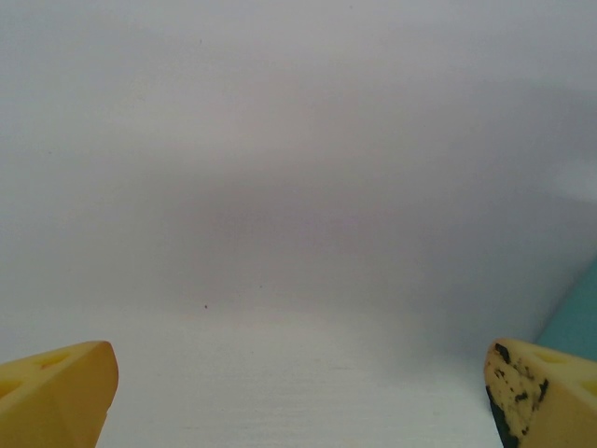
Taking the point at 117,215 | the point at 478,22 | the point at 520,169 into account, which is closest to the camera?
the point at 117,215

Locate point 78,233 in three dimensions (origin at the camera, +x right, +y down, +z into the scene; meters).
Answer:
(-0.125, 0.006, 0.210)

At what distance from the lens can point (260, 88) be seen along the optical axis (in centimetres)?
26.4

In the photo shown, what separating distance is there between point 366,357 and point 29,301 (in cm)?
19.0

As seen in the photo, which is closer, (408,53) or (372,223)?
(372,223)

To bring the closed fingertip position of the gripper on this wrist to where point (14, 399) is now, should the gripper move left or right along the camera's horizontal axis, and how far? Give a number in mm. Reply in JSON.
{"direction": "left", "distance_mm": 53}

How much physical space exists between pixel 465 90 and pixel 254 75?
0.172 meters

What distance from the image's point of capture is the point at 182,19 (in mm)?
271

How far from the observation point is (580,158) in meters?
0.294

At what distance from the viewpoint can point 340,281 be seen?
227 mm

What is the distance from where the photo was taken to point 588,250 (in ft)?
0.874

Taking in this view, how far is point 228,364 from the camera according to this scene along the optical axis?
7.93 inches

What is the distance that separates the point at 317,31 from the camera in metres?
0.290

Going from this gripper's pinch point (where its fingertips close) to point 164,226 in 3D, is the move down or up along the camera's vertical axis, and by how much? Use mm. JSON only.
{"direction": "up", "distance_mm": 33}

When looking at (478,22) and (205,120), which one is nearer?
(205,120)

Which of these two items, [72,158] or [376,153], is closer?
[72,158]

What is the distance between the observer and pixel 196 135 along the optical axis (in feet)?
0.797

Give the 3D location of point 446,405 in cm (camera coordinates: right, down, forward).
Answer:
(8.9, 10.7, 21.4)

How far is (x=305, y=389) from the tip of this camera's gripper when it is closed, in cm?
12.5

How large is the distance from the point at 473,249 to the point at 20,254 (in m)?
0.280

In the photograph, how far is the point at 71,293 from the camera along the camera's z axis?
7.86 inches

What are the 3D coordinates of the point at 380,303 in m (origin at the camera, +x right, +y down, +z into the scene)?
(0.053, 0.049, 0.227)

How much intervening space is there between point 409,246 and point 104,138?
0.210 meters

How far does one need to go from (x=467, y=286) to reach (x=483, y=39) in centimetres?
22.5

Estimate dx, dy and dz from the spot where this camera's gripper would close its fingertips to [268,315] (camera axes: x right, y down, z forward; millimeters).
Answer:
(-18, 19, 120)

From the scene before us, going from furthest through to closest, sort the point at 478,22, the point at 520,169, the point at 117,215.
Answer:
1. the point at 478,22
2. the point at 520,169
3. the point at 117,215

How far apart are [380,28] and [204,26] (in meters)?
0.142
